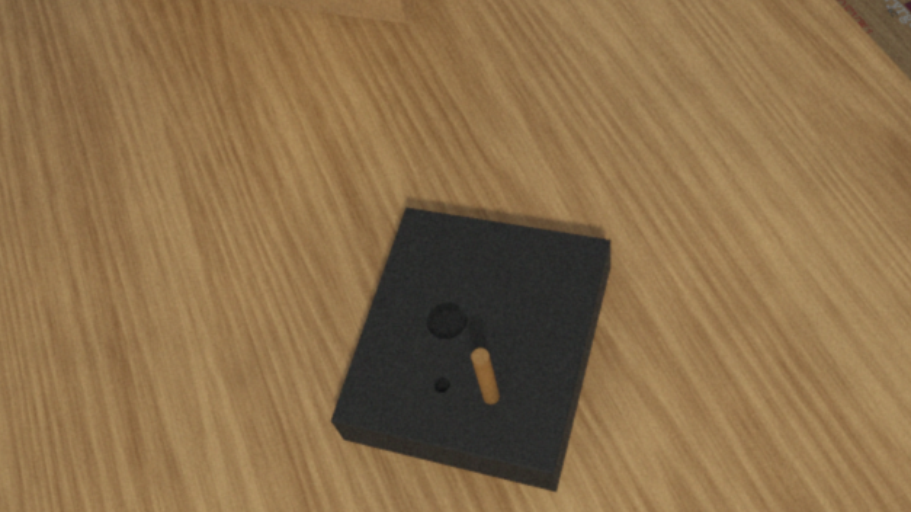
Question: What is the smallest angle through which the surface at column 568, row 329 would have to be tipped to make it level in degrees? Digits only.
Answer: 0

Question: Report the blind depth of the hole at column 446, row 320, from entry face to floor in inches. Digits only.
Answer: 0.2

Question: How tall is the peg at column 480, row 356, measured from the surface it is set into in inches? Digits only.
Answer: 1.0

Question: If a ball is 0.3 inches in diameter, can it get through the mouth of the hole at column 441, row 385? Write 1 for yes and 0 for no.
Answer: 0

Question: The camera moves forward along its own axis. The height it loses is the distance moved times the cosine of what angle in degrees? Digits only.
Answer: 31

